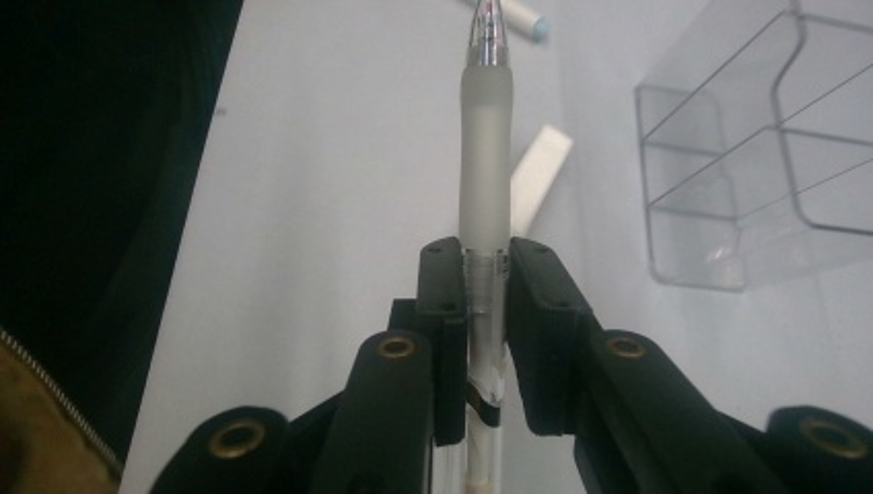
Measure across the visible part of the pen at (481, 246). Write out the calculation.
Real size ~ 1.1 cm
Endpoints: (461, 246), (506, 247)
Size in pixels = sqrt((506 - 461)**2 + (247 - 246)**2) = 45 px
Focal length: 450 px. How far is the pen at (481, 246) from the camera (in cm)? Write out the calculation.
Depth = focal length * real size / size in pixels = 450 * 1.1 / 45 = 11.0 cm
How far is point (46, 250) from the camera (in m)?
0.188
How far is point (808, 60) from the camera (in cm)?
19.3
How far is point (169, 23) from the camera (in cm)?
22.8
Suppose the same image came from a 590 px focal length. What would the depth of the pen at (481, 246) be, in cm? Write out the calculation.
Depth = focal length * real size / size in pixels = 590 * 1.1 / 45 = 14.4 cm
